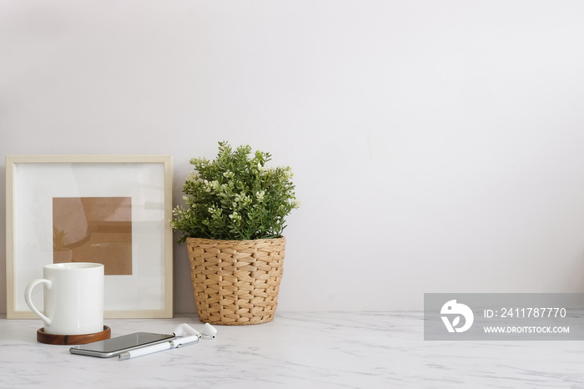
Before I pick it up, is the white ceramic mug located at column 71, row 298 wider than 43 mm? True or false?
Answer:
true
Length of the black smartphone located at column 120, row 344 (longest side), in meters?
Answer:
about 0.141 m
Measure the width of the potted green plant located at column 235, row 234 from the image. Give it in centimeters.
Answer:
about 17.0 cm
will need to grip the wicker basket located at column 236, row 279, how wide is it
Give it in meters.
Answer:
about 0.131 m
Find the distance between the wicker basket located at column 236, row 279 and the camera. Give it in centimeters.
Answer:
about 131.2 cm
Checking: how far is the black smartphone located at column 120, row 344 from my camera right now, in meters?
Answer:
about 1.180 m
